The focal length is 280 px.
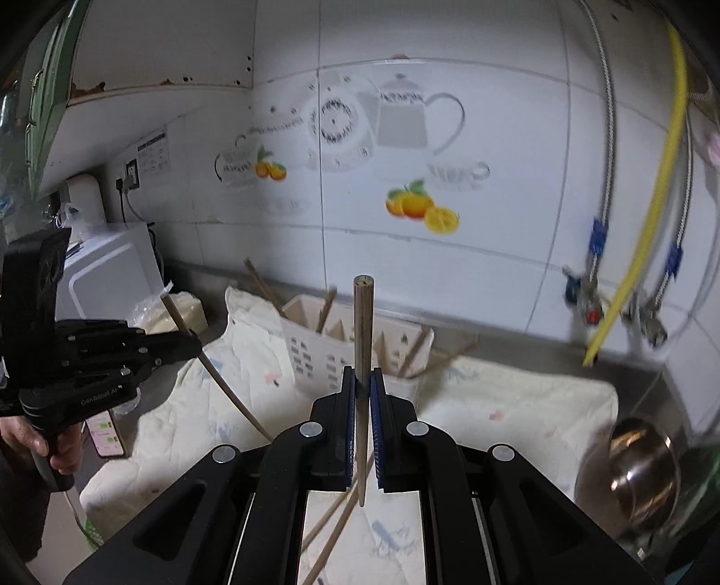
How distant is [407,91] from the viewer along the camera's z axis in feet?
0.917

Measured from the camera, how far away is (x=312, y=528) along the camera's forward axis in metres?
0.229

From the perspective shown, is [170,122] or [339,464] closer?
[339,464]

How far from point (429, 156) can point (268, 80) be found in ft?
0.916

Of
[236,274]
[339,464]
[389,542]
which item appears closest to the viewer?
[339,464]

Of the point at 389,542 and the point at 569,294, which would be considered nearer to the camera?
the point at 389,542

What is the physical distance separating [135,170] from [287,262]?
0.583 m

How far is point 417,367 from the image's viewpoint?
12.65 inches

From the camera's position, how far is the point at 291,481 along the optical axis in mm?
55

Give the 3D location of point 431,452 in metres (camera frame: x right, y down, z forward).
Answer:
(0.020, 0.044, 0.066)

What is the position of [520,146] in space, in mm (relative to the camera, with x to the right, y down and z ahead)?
(190, -176, 260)

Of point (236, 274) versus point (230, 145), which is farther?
point (236, 274)

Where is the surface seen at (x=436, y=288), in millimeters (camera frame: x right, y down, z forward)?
(111, -6, 395)

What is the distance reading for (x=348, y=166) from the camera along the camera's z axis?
35.9cm

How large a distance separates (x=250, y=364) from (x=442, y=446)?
0.455 meters

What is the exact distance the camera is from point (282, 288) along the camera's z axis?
483 mm

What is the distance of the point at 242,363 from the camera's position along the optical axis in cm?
45.7

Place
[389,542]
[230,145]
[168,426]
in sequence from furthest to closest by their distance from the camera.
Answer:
[230,145]
[168,426]
[389,542]

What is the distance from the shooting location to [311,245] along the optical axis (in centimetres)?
44.4

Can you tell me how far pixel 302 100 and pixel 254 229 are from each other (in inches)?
9.65

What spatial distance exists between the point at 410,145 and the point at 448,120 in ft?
0.199

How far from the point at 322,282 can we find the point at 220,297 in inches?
10.19

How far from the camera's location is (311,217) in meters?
0.419
